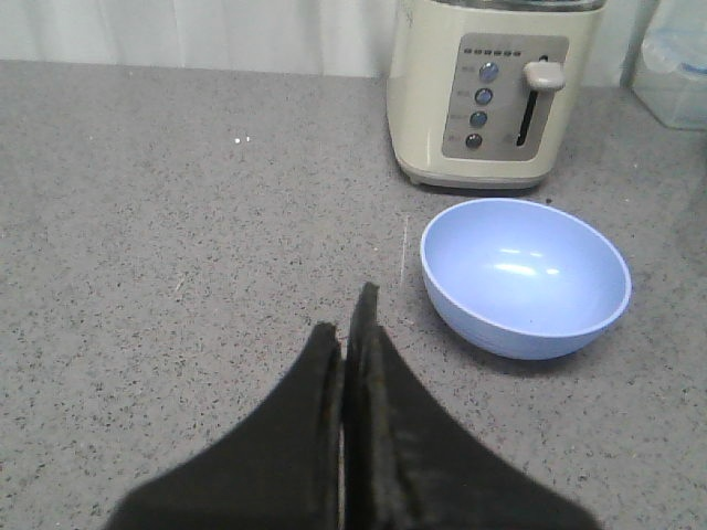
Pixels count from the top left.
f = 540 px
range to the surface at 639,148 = 0.59 metres
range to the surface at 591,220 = 0.49 metres
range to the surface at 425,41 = 0.42 metres
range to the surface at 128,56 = 0.70 metres
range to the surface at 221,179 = 0.51 metres
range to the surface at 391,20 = 0.67 metres
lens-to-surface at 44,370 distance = 0.35 metres
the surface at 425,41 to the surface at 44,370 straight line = 0.35 metres
